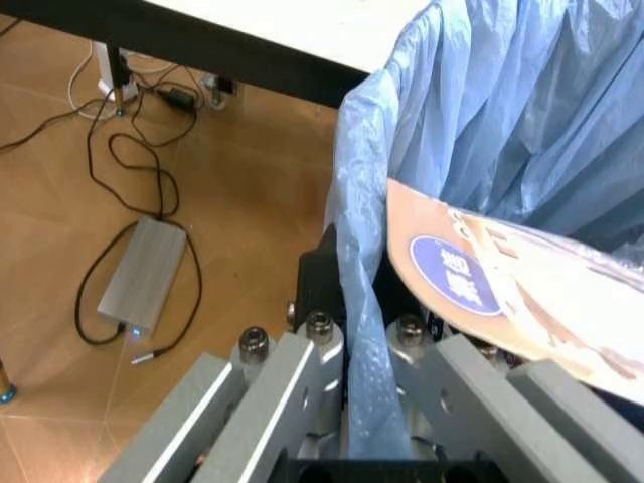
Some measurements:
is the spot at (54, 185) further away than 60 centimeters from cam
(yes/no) Yes.
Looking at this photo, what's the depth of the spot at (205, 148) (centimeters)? 119.4 centimeters.
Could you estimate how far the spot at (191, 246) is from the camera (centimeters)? 100.7 centimeters.
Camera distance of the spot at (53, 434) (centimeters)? 70.9 centimeters.
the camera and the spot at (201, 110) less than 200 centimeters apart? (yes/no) Yes.
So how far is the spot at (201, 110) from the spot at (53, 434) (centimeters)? 90.5 centimeters.
